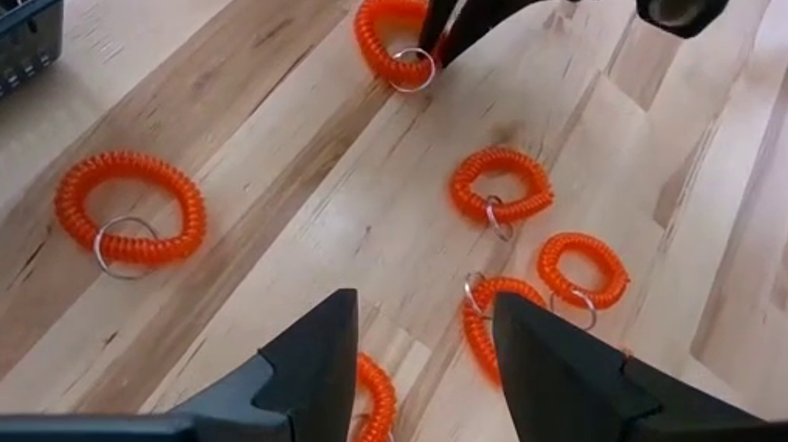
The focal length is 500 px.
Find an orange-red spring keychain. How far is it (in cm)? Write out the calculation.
Position in the image: (112, 165)
Edges: (122, 260), (141, 153)
Span in the image = sqrt((141 - 122)**2 + (260 - 153)**2) = 109 px
True span ~ 4.5 cm
Depth = focal length * true span / span in the image = 500 * 4.5 / 109 = 20.6 cm
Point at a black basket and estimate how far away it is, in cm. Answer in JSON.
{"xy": [5, 25], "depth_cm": 15.7}
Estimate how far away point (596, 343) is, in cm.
8.0
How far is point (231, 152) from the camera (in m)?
0.225
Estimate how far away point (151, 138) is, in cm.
21.5
